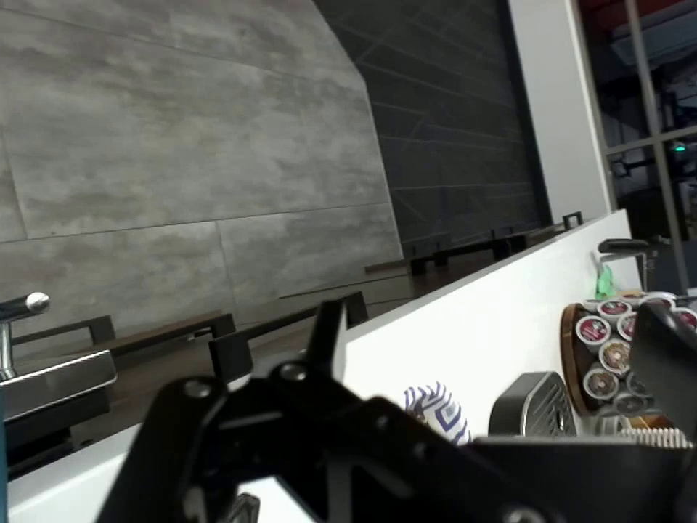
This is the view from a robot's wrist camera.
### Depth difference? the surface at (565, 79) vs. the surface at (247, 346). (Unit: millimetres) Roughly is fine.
3056 mm

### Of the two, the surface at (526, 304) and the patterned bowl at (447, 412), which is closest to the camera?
the patterned bowl at (447, 412)

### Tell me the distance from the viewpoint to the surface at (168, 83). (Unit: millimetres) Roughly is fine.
1379 mm

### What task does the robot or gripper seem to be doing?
Unclear, perhaps something at a kitchen or coffee counter.

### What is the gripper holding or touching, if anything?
The gripper doesn't appear to be holding anything that can be clearly seen.

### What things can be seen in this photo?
A white counter with coffee pods, a blue and white patterned item and a black and silver object, plus drawers with dark handles, a grey tiled floor, a dark mat or rug and a window.

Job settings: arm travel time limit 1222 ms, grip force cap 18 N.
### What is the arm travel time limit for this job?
1222 ms

